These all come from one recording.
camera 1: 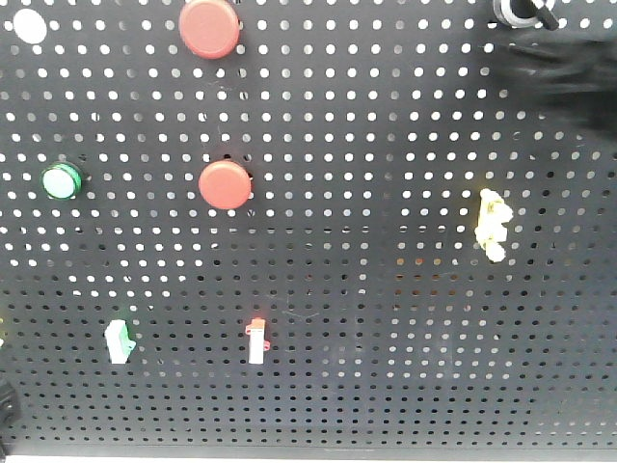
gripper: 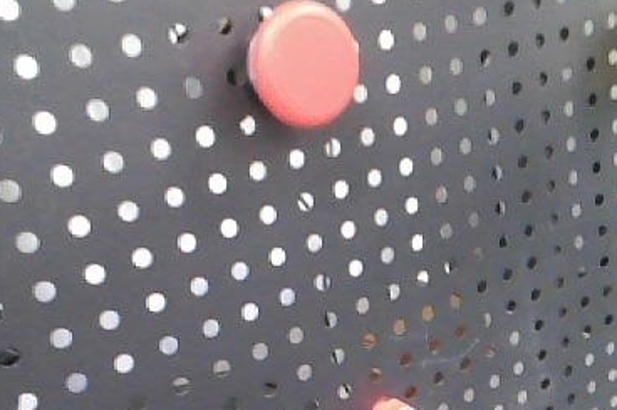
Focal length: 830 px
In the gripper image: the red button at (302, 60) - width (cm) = 3.7
